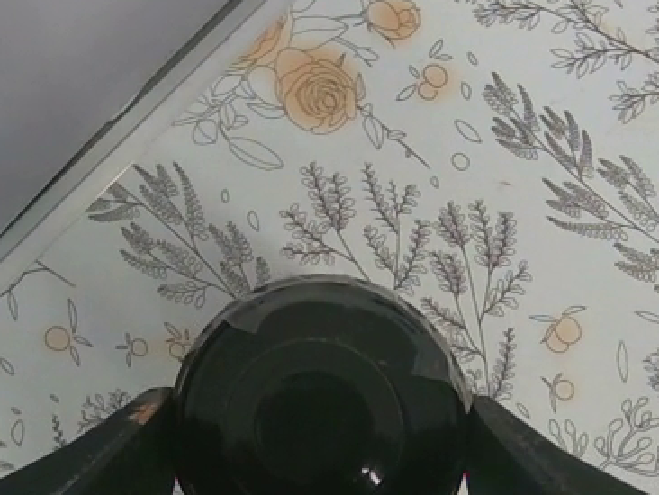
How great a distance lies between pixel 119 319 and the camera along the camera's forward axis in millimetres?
237

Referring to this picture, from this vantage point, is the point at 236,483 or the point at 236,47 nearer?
the point at 236,483

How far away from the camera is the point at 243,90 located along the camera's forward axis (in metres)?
0.256

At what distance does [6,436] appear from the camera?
0.228 m

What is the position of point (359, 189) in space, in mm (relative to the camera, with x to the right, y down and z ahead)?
(10, -20, 249)

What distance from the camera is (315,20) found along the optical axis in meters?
0.262

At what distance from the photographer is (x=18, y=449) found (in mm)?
227

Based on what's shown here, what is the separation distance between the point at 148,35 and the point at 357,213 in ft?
0.317

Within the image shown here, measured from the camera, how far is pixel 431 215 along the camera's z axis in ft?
0.815

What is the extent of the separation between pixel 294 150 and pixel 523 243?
0.086 m

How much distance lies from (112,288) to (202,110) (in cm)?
7.0

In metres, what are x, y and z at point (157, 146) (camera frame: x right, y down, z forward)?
(-0.060, -0.035, 0.251)

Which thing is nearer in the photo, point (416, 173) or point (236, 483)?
point (236, 483)

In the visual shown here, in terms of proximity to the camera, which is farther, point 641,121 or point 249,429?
point 641,121

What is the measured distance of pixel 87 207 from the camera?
24.6 centimetres

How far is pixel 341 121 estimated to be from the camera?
0.834 ft

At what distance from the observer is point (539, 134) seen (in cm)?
25.6

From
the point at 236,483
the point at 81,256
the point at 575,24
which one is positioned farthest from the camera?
the point at 575,24

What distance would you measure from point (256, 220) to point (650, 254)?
138 millimetres

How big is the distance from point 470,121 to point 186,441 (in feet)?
0.588

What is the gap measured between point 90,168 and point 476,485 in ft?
0.653

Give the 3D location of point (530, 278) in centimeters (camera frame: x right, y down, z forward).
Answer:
(6.9, 1.1, 24.5)

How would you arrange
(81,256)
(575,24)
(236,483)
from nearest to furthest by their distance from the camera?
1. (236,483)
2. (81,256)
3. (575,24)
